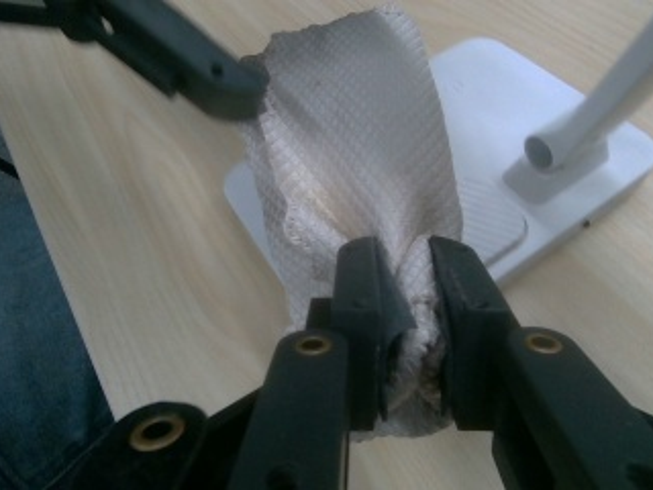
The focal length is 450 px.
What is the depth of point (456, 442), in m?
0.159
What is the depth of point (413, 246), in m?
0.089
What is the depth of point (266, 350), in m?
0.182
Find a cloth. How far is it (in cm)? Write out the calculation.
Pixel: (345, 137)
Edge pixels: (273, 253), (457, 207)
Span in the image = √((457 - 273)² + (253 - 207)²) = 190 px
True span ≈ 4.3 cm
Depth = focal length · true span / span in the image = 450 · 4.3 / 190 = 10.2 cm
